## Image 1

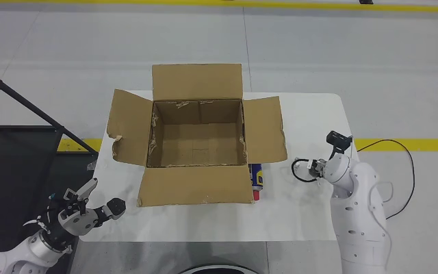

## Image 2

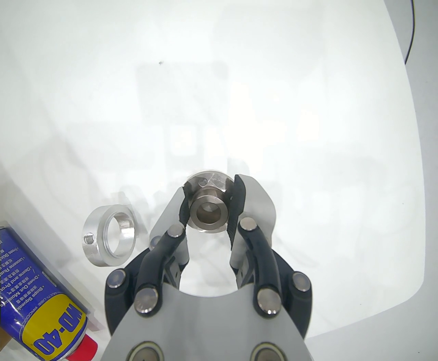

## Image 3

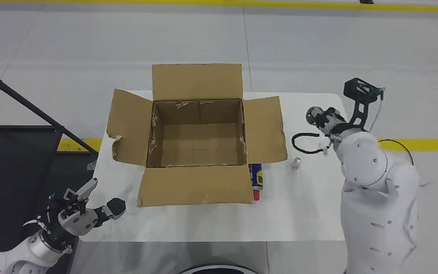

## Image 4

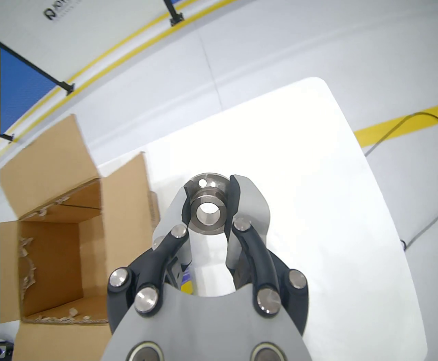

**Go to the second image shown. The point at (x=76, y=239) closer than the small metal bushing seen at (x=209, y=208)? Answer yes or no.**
No.

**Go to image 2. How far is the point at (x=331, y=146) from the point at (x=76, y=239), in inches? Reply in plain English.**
approx 10.0 in

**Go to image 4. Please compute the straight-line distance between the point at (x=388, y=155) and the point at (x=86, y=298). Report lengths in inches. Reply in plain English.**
About 49.5 in, straight-line.

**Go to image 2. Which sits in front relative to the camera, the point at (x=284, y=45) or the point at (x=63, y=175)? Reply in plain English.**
The nearer one is the point at (x=284, y=45).

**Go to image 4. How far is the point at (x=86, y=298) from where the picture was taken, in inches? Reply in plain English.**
Maybe 16.0 in.

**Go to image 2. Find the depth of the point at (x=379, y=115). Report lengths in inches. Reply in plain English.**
I'd estimate 4.7 in.

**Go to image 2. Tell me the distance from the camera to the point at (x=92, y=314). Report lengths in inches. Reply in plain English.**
Depth: 7.9 in.

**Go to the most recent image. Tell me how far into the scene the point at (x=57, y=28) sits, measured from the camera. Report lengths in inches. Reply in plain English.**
It's 48.4 in away.

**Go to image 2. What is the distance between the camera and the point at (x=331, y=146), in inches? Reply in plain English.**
Around 5.0 in.

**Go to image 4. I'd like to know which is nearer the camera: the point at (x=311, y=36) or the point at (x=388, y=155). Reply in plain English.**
The point at (x=388, y=155) is nearer.

